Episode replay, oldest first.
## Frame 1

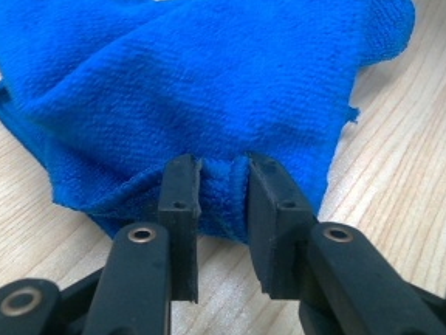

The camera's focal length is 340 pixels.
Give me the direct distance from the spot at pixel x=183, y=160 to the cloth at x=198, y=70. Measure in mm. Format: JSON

{"result_mm": 41}

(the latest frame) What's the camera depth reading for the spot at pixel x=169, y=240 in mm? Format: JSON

{"result_mm": 69}

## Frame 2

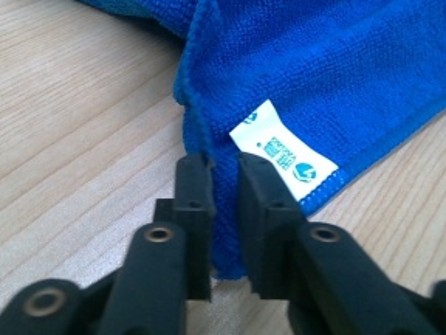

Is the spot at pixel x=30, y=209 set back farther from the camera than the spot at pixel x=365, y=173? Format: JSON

{"result": false}

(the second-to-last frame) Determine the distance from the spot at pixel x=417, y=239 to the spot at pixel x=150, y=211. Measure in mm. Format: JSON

{"result_mm": 99}

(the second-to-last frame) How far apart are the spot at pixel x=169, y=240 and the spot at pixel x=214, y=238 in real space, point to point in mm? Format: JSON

{"result_mm": 51}

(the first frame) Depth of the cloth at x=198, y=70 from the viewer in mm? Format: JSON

{"result_mm": 120}

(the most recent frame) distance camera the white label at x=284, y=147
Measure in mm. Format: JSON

{"result_mm": 109}

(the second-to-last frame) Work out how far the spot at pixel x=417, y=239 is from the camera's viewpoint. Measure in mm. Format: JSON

{"result_mm": 131}

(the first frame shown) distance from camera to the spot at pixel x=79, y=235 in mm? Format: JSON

{"result_mm": 124}

